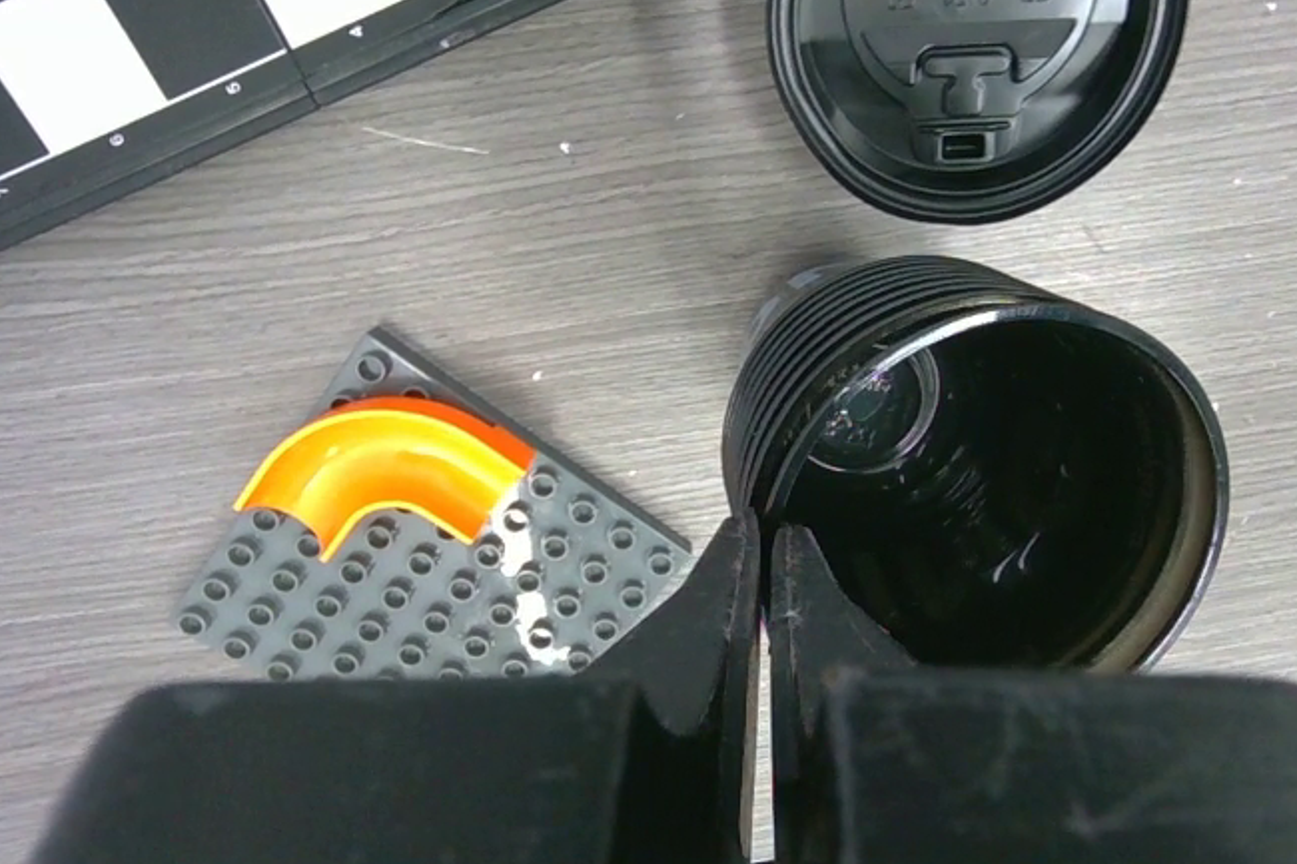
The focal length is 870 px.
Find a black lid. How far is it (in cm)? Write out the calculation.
Position in the image: (972, 62)
Edge pixels: (779, 85), (1164, 85)
Size in pixels = 1164 - 779 = 385 px
True size ≈ 8.9 cm
Distance = focal length × true size / size in pixels = 870 × 8.9 / 385 = 20.1 cm
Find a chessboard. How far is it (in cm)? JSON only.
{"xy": [120, 56], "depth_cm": 22.6}
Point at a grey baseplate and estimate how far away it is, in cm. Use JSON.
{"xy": [509, 605], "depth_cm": 29.7}
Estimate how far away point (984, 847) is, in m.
0.030
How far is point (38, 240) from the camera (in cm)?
25.7
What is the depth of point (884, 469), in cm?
22.9
